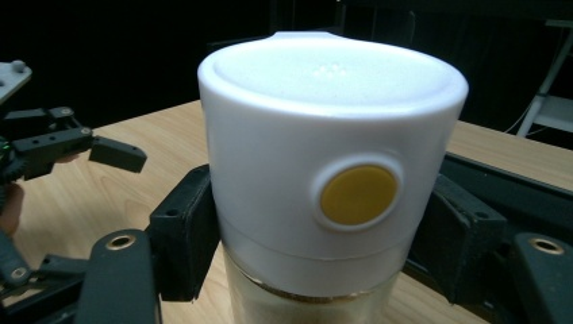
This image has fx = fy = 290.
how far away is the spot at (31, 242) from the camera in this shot I'd say 22.0 cm.
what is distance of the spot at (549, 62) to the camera Somewhere near 162.0 cm.
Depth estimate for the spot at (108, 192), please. About 27.4 cm.
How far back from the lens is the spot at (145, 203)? Around 26.3 cm.
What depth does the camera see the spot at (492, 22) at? Estimated at 176.3 cm.
